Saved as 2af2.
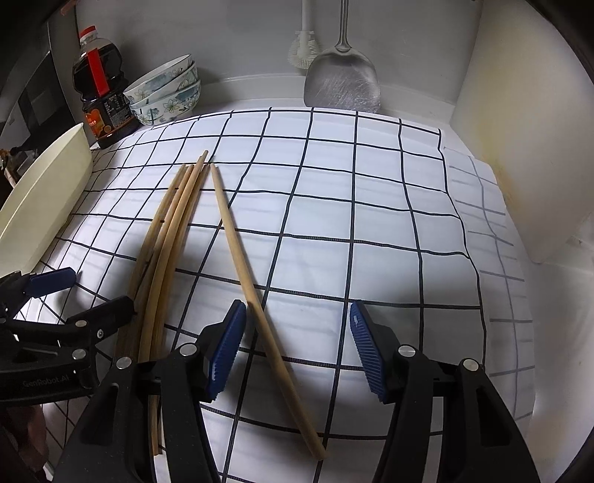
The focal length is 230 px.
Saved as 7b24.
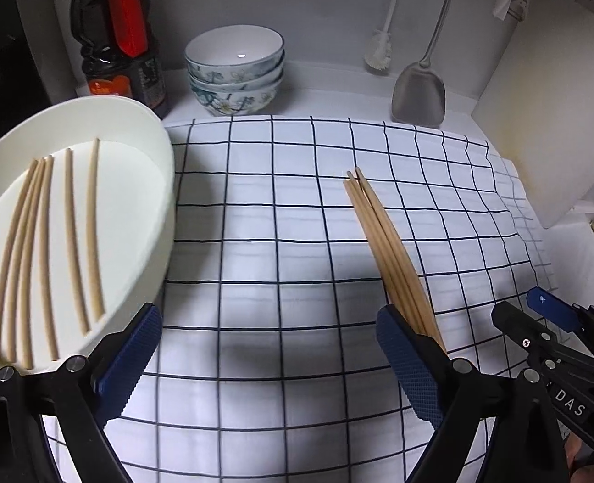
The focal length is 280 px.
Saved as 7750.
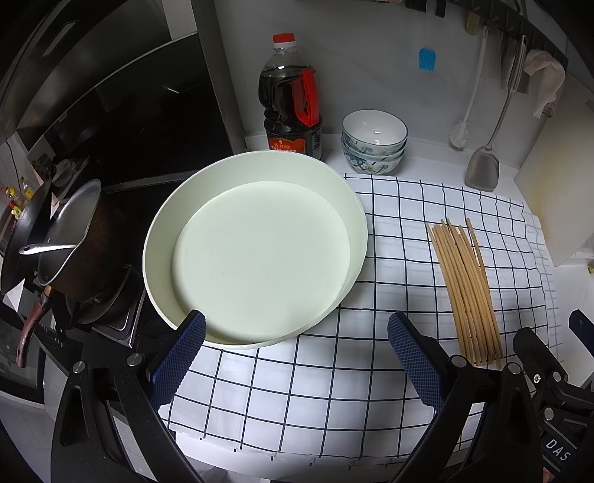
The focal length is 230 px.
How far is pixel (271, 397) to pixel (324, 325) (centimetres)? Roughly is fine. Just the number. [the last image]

11

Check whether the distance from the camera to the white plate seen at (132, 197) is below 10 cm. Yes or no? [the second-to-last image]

no

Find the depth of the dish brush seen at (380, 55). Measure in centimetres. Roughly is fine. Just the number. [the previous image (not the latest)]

34

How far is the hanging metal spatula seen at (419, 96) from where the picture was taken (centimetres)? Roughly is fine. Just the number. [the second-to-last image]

32

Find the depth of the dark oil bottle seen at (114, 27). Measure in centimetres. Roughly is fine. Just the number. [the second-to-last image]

19

